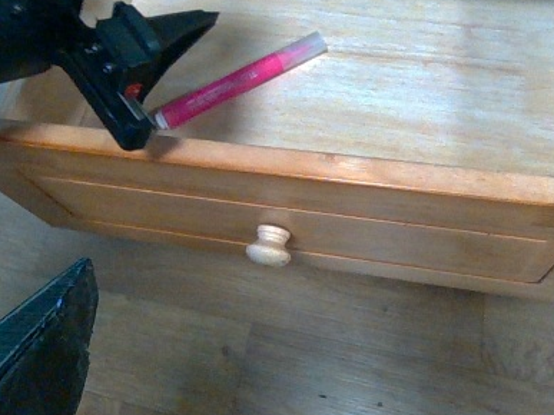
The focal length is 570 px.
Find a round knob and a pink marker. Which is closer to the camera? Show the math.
Round knob: at (268, 252), depth ≈ 30.2 cm
Pink marker: at (271, 66), depth ≈ 40.3 cm
Compare the depths: 30.2 < 40.3
Closer: round knob
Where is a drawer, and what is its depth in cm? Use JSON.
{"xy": [455, 146], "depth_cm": 36.1}
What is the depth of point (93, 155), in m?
0.279
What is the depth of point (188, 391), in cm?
59.4
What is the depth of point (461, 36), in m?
0.400
